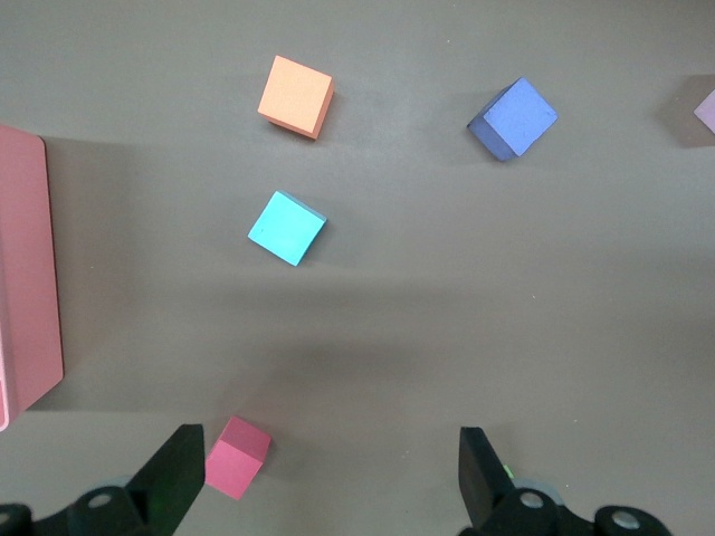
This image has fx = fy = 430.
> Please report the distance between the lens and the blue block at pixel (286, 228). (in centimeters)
46.5cm
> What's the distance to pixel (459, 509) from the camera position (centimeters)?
60.0cm
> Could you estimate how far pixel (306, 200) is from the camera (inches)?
20.5in
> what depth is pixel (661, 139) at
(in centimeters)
52.2cm
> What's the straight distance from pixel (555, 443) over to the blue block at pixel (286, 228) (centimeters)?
46.2cm
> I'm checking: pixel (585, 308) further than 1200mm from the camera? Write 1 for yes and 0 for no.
0
